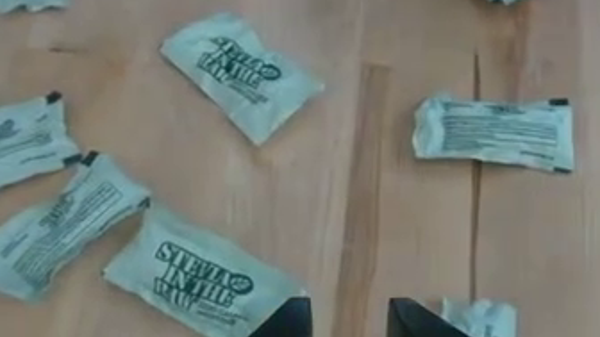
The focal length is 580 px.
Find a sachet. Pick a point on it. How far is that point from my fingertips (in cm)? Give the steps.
Where the fingertips would meet: pixel (363, 329), depth ≈ 10.9 cm
Sachet: pixel (199, 277), depth ≈ 18.5 cm
Forward = object depth - fingertip depth = 18.5 - 10.9 = 7.6 cm
Right of the fingertips ≈ -4.5 cm
Down from the fingertips ≈ -0.4 cm
Distance = √(forward² + right² + down²) = √(7.6² + (-4.5)² + (-0.4)²) = 8.8 cm
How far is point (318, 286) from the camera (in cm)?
19.2
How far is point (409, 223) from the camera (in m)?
0.201
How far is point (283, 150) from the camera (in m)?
0.210
